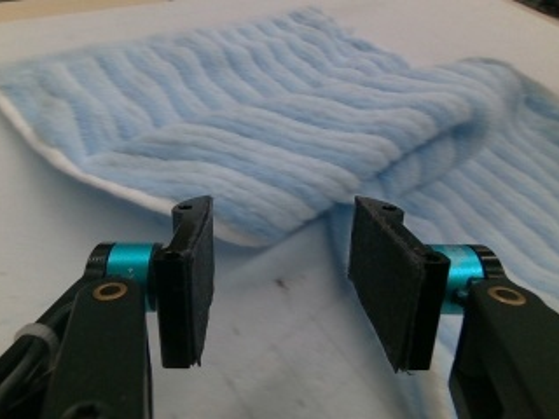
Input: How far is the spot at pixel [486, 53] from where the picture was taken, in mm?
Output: Roughly 361 mm from the viewpoint.
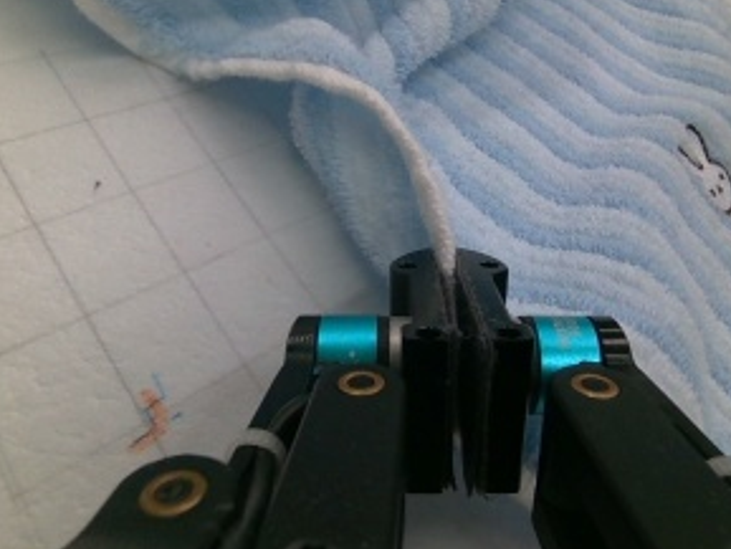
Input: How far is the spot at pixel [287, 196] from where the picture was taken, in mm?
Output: Roughly 132 mm from the viewpoint.
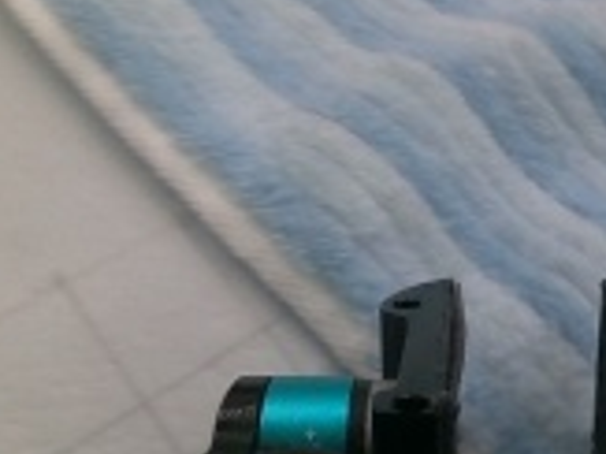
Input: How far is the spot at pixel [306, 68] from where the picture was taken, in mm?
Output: Roughly 155 mm from the viewpoint.
